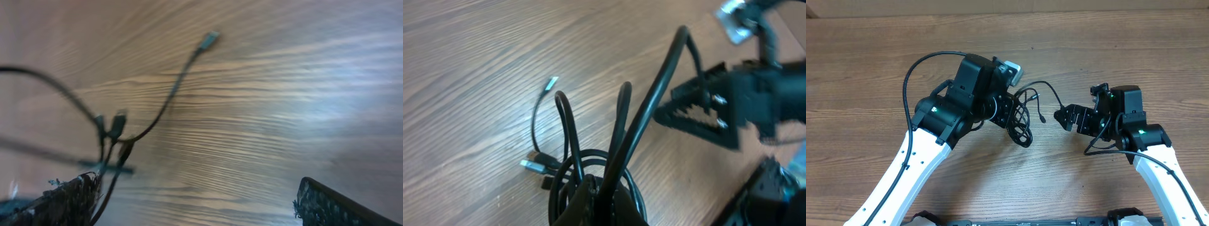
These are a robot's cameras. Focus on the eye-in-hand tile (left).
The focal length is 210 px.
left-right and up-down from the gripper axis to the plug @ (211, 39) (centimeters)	right: 1.3 and up: 4.7
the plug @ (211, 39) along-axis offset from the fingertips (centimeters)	20.3
